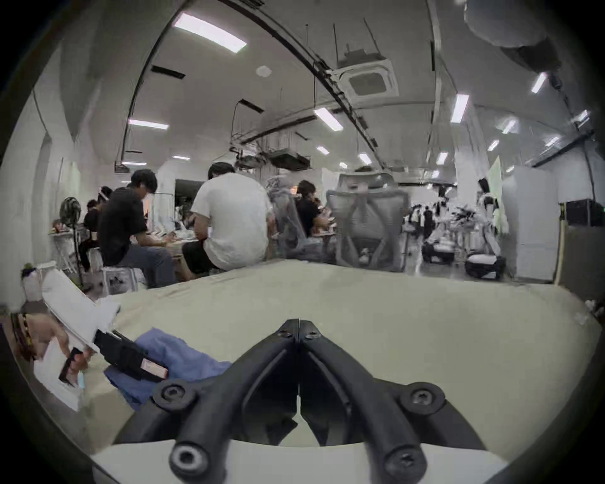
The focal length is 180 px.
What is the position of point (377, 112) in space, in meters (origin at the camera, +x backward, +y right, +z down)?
(-4.918, 2.629, -4.564)

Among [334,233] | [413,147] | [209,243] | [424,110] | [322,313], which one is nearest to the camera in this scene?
[322,313]

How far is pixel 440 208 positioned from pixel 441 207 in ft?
0.116

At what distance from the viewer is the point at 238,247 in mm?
1019

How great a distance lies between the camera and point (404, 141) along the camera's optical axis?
18.414ft

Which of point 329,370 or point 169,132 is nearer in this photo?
point 329,370

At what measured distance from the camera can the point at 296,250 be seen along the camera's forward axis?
1.578 metres

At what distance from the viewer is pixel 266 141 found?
22.602 feet

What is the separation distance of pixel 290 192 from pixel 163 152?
6196mm

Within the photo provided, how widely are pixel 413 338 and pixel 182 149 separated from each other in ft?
24.976

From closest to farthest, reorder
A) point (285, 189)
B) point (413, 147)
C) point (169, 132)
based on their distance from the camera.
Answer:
point (285, 189)
point (169, 132)
point (413, 147)

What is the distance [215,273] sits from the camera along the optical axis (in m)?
1.044

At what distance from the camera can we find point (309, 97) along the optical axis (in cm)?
437.5

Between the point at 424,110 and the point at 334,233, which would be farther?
the point at 424,110

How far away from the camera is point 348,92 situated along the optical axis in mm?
2514

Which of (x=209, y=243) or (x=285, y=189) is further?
(x=285, y=189)

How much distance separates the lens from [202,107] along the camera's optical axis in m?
3.956

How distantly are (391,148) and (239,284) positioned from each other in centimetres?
786.2

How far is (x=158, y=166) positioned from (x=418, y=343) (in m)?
7.104

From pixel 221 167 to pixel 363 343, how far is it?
1.310 meters

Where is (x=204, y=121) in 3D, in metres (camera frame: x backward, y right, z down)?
(-4.685, -3.403, -4.193)

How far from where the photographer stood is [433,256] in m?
2.850

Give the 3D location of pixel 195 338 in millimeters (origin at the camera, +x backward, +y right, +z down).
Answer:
(-333, -251, 227)
